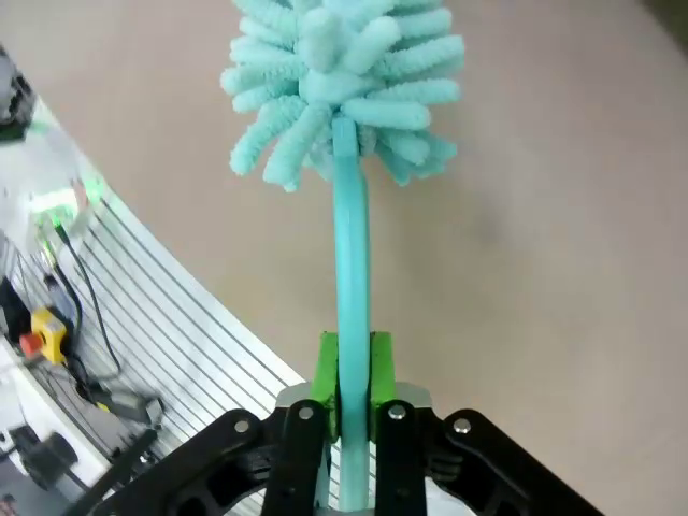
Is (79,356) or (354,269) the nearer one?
(354,269)

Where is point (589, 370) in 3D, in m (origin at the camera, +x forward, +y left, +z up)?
(0.261, -0.197, -0.084)

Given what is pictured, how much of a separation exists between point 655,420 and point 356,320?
34.5 cm

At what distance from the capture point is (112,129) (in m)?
0.300

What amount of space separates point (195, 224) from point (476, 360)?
0.252m

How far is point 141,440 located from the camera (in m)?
0.432

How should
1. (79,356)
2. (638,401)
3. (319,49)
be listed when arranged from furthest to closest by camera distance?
(79,356) → (638,401) → (319,49)

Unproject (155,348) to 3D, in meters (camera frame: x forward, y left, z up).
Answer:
(0.547, 0.294, -0.129)

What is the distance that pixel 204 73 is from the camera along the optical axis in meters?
0.266

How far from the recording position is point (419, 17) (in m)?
0.108

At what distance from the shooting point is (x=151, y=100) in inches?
11.16

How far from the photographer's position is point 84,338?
1.935ft

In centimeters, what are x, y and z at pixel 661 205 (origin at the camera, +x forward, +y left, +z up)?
(21.3, -23.1, 4.4)

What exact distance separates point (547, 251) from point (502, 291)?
0.044 metres

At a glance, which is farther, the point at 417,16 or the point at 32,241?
the point at 32,241

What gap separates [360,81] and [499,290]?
0.201 m

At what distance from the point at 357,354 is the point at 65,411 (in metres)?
0.743

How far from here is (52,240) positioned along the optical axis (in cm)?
48.1

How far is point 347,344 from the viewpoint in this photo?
0.112 meters

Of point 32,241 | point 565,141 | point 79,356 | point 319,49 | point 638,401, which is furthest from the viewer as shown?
point 79,356

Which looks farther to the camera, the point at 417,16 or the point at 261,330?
the point at 261,330

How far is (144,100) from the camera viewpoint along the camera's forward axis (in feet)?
0.934

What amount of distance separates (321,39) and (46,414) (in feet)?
2.644
